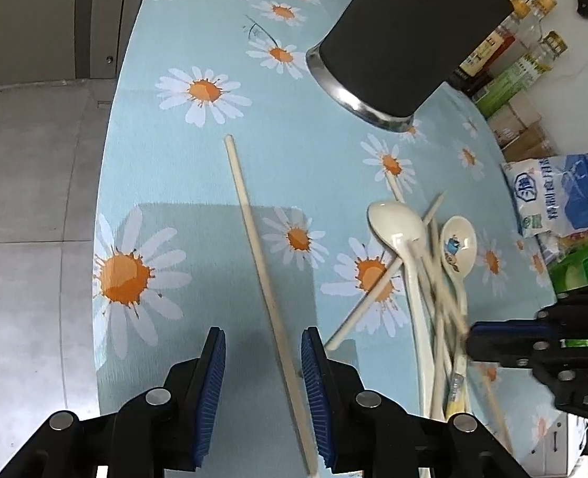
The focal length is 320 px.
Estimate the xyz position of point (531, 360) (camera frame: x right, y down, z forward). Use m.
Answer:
(0.124, 0.059, 0.125)

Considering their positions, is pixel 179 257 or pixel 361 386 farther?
pixel 179 257

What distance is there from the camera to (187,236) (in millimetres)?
146

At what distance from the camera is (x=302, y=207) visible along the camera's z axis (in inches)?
7.22

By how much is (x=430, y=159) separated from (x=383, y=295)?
0.527 feet

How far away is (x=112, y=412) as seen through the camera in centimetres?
9.9

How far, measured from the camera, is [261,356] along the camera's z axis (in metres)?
0.14

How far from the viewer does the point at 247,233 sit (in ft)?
0.53

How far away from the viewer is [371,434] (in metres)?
0.07

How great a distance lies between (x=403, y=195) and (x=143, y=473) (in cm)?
23.0

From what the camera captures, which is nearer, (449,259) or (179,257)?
(179,257)

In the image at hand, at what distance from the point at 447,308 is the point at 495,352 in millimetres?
51

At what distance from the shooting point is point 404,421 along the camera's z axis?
0.07m

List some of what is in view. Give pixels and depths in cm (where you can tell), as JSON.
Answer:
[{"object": "holder", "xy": [411, 42], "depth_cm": 19.5}, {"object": "blue-white bag", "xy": [568, 199]}, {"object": "lone chopstick", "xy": [258, 263], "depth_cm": 15.7}]

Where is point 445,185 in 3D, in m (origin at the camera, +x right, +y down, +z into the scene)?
(0.138, -0.049, 0.270)

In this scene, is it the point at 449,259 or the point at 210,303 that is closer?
the point at 210,303

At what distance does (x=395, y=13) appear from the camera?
184 mm

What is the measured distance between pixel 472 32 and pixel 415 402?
0.25 m
